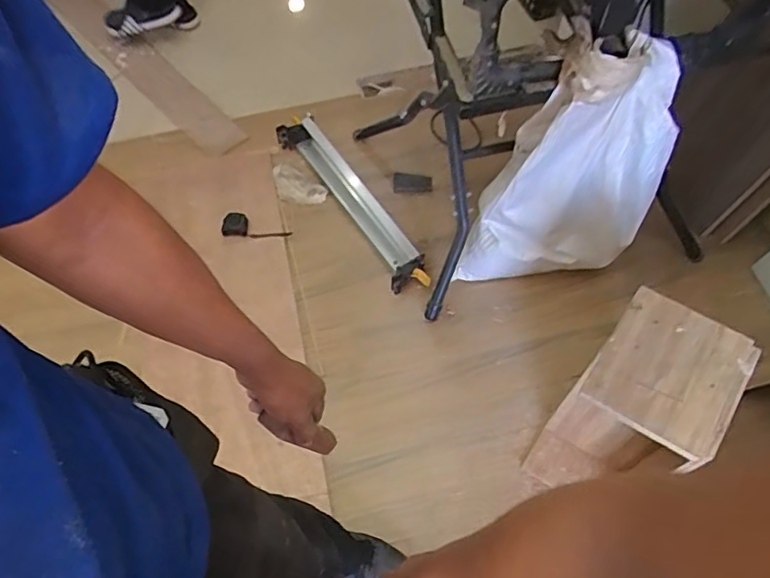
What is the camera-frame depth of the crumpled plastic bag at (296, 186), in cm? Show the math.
Edge pixels: (272, 172), (326, 199)
Real span across the view ~ 18.3 cm
Apparent span = sqrt((326 - 272)**2 + (199 - 172)**2) = 60 px
Focal length ~ 580 px
Distance from the camera = focal length * real span / apparent span = 580 * 18.3 / 60 = 176.9 cm
